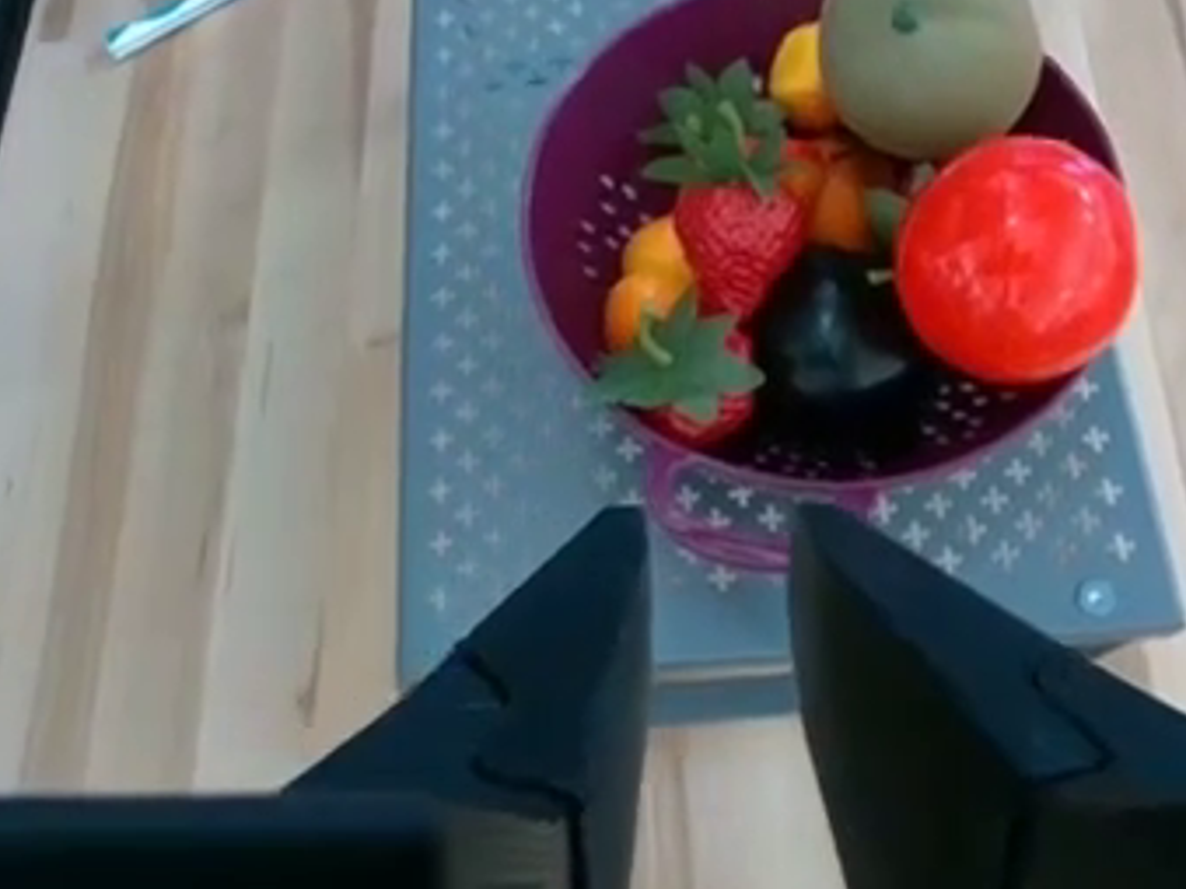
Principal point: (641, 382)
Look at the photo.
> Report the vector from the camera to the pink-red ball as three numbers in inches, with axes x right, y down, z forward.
(3.2, -1.0, 9.6)
